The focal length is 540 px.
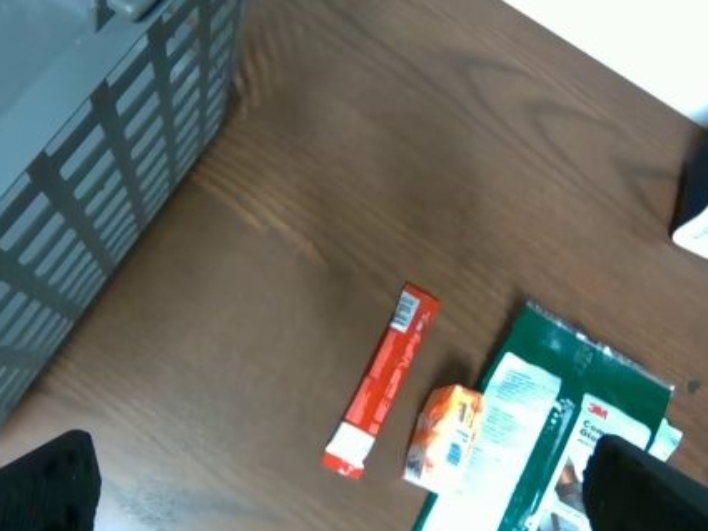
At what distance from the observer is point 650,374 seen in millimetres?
442

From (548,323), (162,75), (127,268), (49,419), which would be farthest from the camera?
(548,323)

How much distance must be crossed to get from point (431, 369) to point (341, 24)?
33.2 cm

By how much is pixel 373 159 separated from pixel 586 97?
9.52 inches

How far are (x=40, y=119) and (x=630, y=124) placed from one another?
0.542 m

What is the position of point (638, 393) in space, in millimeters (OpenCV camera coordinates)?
(226, 102, 431)

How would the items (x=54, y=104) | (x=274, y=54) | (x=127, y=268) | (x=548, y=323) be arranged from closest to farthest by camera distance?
(x=54, y=104) → (x=127, y=268) → (x=548, y=323) → (x=274, y=54)

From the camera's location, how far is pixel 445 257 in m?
0.473

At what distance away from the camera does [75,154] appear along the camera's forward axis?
0.223 meters

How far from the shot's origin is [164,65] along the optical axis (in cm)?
25.3

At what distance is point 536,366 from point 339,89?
0.296 m

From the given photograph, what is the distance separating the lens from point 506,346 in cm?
43.6

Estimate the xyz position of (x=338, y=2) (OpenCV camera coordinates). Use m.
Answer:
(-0.016, -0.253, 0.524)

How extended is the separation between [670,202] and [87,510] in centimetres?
58.3

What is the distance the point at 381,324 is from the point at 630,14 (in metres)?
0.379

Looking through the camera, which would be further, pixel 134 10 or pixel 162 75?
pixel 162 75

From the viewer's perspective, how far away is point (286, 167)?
46.6cm

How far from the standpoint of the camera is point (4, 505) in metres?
0.070

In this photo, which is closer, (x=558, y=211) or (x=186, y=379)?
(x=186, y=379)

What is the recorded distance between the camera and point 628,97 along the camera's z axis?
565 mm

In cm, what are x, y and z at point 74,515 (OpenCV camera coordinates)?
(-4.6, 4.1, 8.7)

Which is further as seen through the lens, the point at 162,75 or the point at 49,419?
the point at 49,419

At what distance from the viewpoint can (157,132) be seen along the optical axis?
0.974 feet
